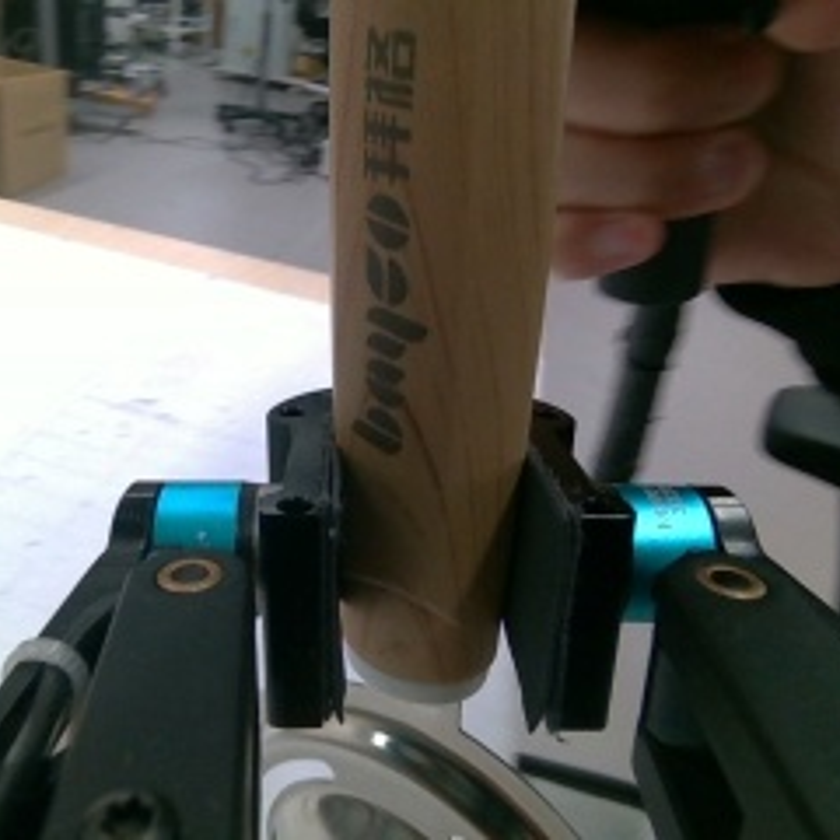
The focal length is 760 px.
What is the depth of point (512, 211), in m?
0.08
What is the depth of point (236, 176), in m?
3.19
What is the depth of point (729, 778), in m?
0.06
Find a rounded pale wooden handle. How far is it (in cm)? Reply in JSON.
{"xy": [446, 64], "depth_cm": 7.1}
